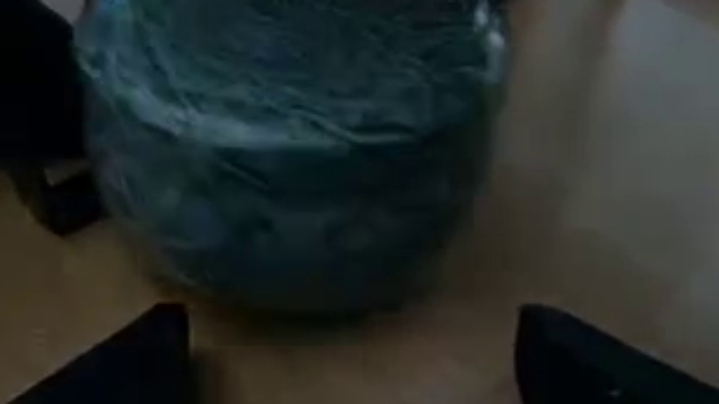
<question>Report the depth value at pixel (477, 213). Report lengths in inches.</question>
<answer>Approximately 5.7 in.</answer>
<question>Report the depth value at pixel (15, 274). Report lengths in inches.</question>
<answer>Approximately 4.9 in.</answer>
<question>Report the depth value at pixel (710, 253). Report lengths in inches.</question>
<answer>Approximately 5.5 in.</answer>
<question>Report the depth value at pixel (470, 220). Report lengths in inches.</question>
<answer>Approximately 5.6 in.</answer>
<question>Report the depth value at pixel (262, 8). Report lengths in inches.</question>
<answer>Approximately 4.6 in.</answer>
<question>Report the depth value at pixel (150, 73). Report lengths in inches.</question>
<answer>Approximately 4.1 in.</answer>
